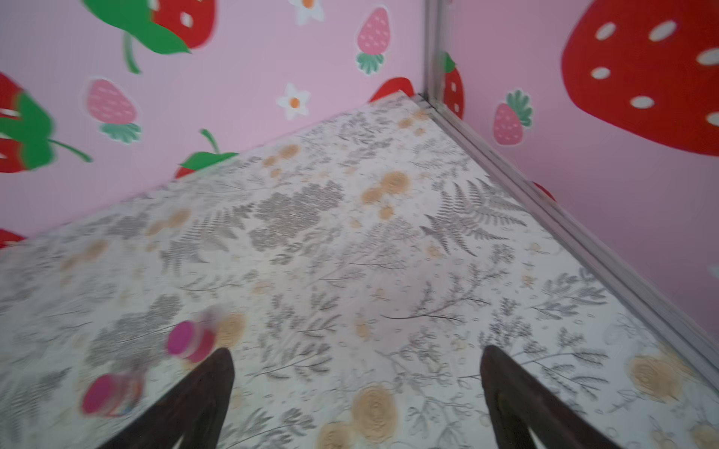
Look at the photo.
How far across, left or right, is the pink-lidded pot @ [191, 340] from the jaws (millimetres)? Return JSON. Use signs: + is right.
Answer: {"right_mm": -191}
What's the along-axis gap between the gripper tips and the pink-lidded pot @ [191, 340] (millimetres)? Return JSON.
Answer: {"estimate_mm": 137}
